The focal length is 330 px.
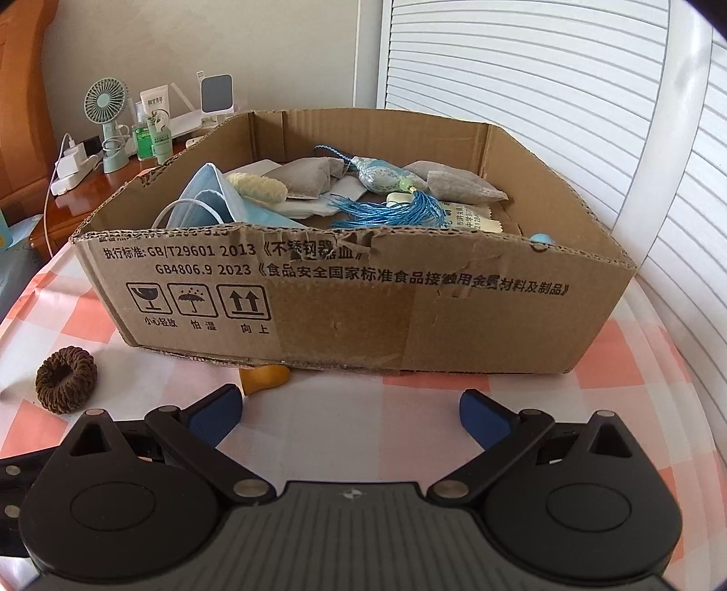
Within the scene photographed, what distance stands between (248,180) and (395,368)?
0.143m

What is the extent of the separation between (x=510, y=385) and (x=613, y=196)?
1.054 feet

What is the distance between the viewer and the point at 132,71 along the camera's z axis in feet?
1.797

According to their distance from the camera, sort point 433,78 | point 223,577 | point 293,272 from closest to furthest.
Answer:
point 223,577, point 293,272, point 433,78

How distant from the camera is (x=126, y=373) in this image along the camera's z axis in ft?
0.515

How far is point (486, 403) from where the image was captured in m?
0.111

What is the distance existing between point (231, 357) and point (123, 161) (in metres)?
0.671

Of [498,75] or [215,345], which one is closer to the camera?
[215,345]

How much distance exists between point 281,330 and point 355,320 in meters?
0.033

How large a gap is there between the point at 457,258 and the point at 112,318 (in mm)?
167

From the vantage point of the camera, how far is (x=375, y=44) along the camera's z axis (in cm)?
69.3

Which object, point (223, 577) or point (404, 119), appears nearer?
point (223, 577)

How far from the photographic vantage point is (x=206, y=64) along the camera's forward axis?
62.2cm

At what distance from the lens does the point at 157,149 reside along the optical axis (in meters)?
0.507

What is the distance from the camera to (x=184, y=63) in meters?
0.597

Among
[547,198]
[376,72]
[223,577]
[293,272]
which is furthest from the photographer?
[376,72]

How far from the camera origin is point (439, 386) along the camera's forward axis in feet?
0.520

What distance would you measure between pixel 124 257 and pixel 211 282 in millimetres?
42

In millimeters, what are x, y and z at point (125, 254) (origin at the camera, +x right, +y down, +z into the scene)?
(-93, -24, 116)

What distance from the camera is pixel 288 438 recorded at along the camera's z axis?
13.8cm

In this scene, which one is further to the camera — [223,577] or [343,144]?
[343,144]

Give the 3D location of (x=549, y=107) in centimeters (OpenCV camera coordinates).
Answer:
(27.0, -27.9, 34.0)

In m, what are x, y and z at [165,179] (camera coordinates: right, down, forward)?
(-0.119, -0.085, 0.180)
